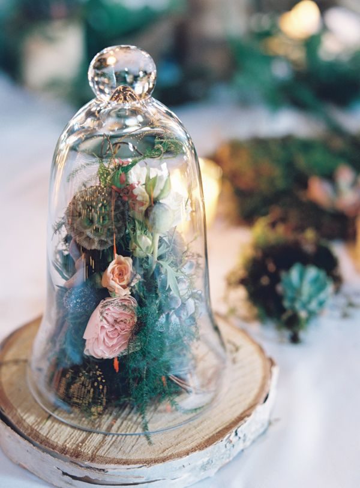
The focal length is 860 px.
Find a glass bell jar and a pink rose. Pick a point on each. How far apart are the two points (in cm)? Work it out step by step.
Glass bell jar: pixel (127, 264), depth ~ 51.5 cm
Pink rose: pixel (110, 327), depth ~ 51.8 cm
Offset across the image ~ 3.9 cm
Depth offset = 51.8 - 51.5 = 0.3 cm
Straight-line distance = sqrt(offset across the image**2 + depth offset**2) = sqrt(3.9**2 + 0.3**2) = 3.9 cm
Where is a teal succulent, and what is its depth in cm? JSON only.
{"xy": [303, 295], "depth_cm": 68.4}
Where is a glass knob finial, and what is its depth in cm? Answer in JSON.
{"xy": [122, 71], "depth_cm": 51.6}
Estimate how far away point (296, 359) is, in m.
0.673
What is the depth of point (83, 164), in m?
0.533
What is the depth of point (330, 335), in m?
0.708
